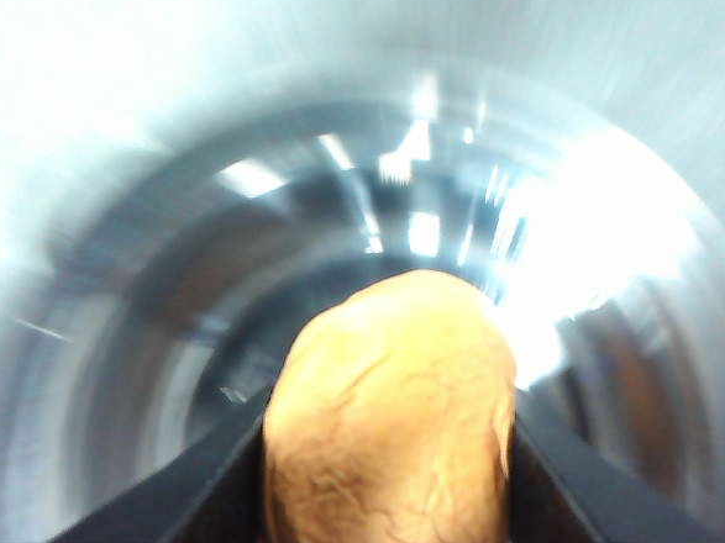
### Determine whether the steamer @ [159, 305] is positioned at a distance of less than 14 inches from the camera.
Yes.

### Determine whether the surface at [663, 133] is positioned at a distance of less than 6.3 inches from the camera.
No.

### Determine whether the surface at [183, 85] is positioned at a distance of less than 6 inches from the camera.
No.

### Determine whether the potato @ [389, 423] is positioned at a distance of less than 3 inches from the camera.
No.

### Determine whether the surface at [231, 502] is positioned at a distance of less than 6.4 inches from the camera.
Yes.

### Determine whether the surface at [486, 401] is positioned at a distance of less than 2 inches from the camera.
No.

